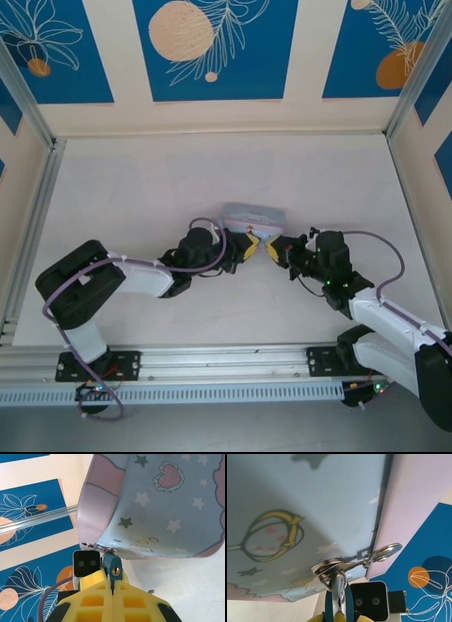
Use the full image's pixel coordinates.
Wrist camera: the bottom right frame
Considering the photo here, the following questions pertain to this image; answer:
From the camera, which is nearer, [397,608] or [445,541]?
[397,608]

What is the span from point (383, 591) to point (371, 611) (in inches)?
0.95

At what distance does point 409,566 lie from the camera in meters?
0.59

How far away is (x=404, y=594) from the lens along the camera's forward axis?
21.6 cm

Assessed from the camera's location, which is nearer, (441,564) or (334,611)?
(334,611)

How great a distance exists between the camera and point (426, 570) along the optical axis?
584 millimetres

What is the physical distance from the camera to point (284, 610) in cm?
34.4

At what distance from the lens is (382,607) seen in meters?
0.20

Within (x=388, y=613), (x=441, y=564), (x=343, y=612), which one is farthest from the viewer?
(x=441, y=564)

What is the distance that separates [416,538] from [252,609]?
501mm

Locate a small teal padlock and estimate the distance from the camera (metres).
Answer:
(340, 605), 0.074 metres

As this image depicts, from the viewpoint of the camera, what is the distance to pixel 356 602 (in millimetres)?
209

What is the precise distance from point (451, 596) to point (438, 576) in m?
0.06

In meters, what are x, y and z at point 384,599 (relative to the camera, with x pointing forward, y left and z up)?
(0.206, -0.046, -0.064)

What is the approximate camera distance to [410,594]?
0.58 meters

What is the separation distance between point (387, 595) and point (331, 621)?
0.15 m

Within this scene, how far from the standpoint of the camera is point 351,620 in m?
0.08

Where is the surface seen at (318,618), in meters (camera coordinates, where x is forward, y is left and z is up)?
(0.085, 0.009, -0.035)
